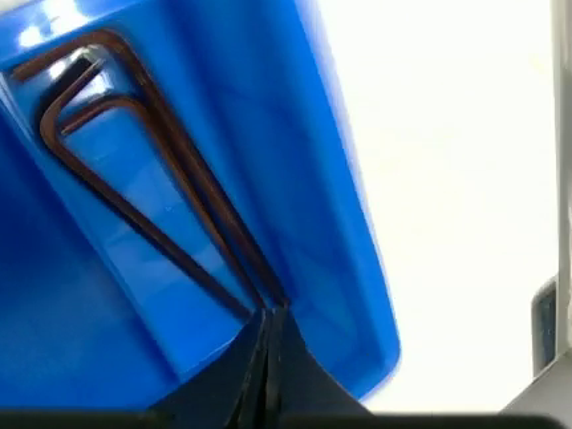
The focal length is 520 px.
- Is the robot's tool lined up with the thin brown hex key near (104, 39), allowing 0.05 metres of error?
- nope
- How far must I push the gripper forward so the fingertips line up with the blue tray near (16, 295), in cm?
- About 5.2 centimetres along the axis.
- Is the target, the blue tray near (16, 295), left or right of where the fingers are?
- It's left for the blue tray near (16, 295).
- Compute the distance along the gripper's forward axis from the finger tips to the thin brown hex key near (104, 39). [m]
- Approximately 0.121 metres.
